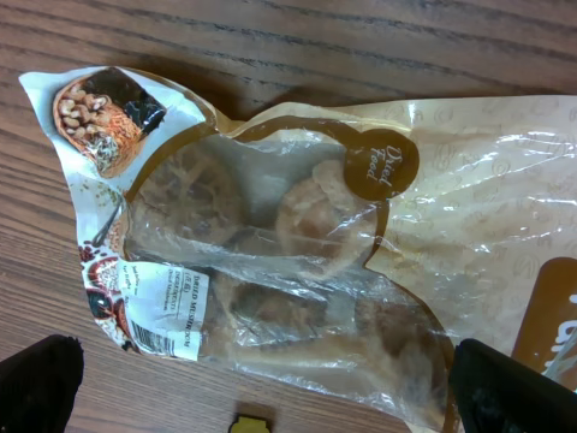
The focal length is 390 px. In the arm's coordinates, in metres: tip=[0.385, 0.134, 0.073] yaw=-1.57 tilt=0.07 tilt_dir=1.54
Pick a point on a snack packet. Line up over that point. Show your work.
Snack packet: at (314, 239)
Where the gripper would land: (277, 255)
Error right in the picture: about 0.012 m
Error up in the picture: about 0.008 m
Picture right, in the arm's axes = (cos(yaw), sin(yaw)) = (cos(-1.57), sin(-1.57)) = (0.001, -1.000)
Picture up, in the arm's axes = (-sin(yaw), cos(yaw)) = (1.000, 0.001)
Move = error right * picture right + error up * picture up = 0.012 * (0.001, -1.000) + 0.008 * (1.000, 0.001) = (0.008, -0.012) m
Goal = tip + move = (0.385, 0.134) + (0.008, -0.012) = (0.393, 0.122) m
Length of the move = sqrt(0.008^2 + (-0.012)^2) = 0.014 m
Lined up already (within 0.02 m)? 0.014 < 0.02, so yes
